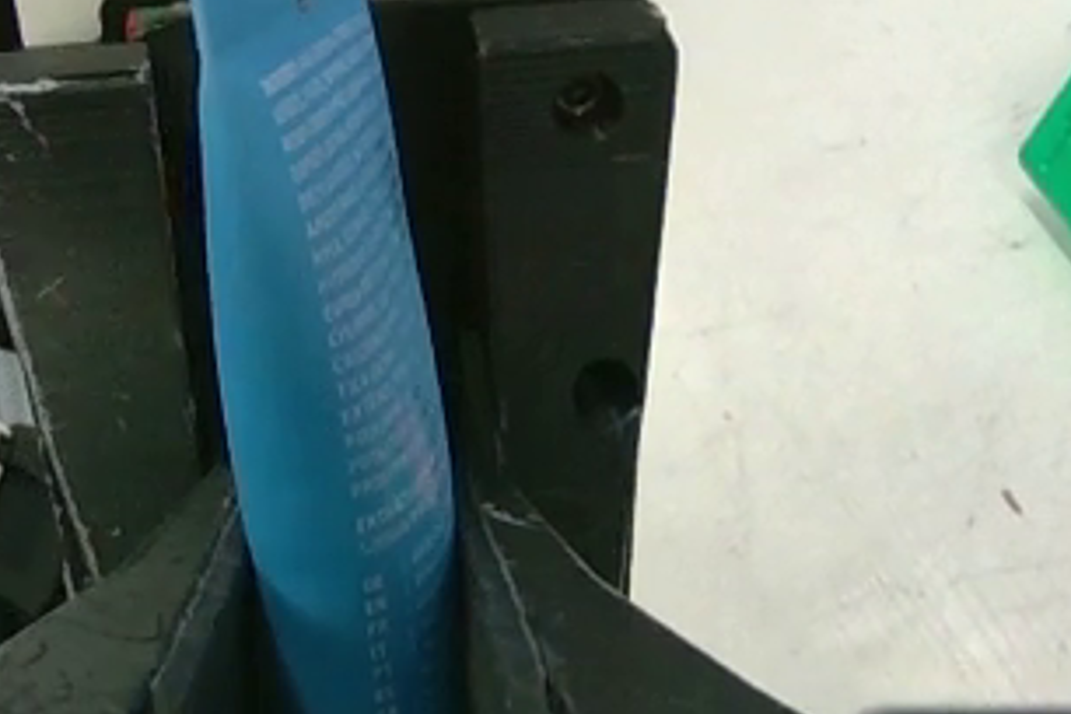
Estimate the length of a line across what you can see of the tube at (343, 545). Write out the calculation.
Real size ≈ 1.9 cm
Endpoints: (248, 555), (457, 534)
Apparent size = √((457 - 248)² + (555 - 534)²) = 210 px
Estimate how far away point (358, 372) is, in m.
0.112
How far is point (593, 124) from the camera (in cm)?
15.3
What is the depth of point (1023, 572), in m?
0.520
